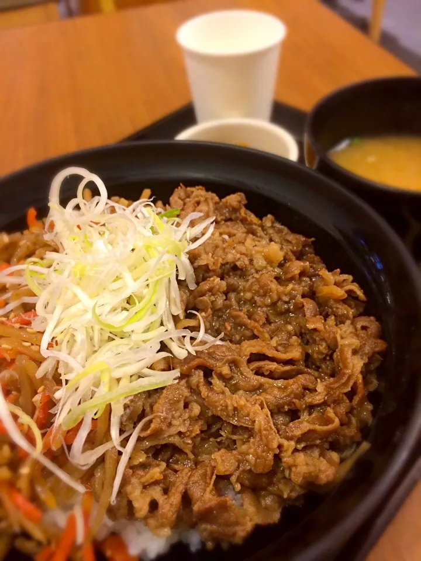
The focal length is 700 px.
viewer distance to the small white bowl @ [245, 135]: 52.8 cm
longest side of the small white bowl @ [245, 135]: 8.8 cm
